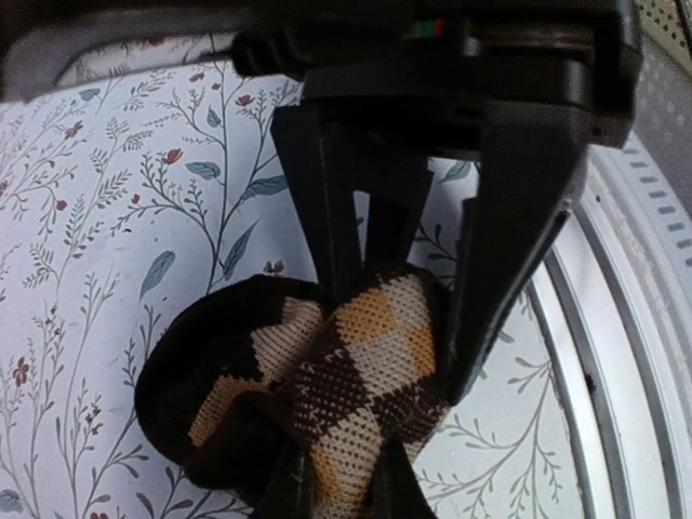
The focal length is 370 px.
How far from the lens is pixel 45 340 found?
0.446 ft

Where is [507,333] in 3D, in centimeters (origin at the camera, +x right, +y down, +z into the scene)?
(6.3, 3.0, 13.0)

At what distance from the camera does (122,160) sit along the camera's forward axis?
0.622 ft

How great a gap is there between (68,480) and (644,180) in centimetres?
32.6

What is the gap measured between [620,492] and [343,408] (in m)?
0.123

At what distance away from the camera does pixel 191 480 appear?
0.077 m

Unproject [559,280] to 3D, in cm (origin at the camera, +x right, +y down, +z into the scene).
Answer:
(9.2, 1.1, 13.9)

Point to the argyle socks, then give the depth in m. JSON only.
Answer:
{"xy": [362, 378], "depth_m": 0.079}

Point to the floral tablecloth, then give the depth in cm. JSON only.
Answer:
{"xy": [97, 216], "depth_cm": 17.0}

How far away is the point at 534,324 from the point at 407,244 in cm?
6.1

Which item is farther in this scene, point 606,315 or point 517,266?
point 606,315

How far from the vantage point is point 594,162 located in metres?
0.168

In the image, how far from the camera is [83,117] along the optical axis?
0.221 meters

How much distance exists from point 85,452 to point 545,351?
190 millimetres

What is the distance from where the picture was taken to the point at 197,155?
185 mm

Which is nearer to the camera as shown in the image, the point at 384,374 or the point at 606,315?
the point at 384,374

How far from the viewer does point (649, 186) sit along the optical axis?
15.9cm

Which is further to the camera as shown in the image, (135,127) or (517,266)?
(135,127)

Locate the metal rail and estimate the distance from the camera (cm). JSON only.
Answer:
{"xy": [633, 357], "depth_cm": 11.8}

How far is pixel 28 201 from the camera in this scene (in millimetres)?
183
